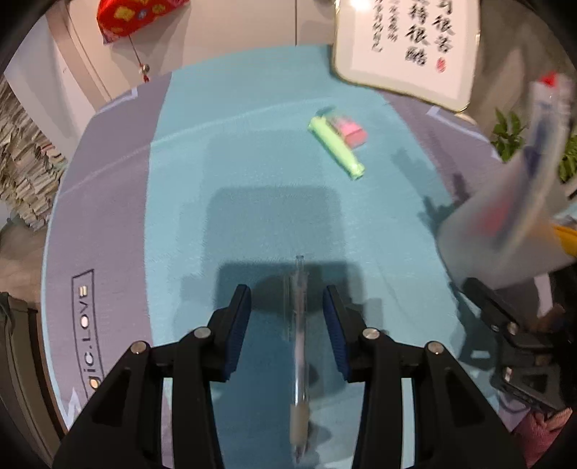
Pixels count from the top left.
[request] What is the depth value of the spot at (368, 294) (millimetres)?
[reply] roughly 127mm
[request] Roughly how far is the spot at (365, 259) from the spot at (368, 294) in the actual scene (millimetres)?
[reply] roughly 23mm
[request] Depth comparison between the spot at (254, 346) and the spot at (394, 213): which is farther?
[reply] the spot at (394, 213)
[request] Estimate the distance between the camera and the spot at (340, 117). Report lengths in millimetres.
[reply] roughly 169mm
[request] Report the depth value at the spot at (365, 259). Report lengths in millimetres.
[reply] roughly 135mm
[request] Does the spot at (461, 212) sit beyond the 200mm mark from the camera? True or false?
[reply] false
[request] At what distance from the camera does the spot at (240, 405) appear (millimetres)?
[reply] roughly 102mm
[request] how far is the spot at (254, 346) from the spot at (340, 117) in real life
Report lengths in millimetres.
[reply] roughly 187mm
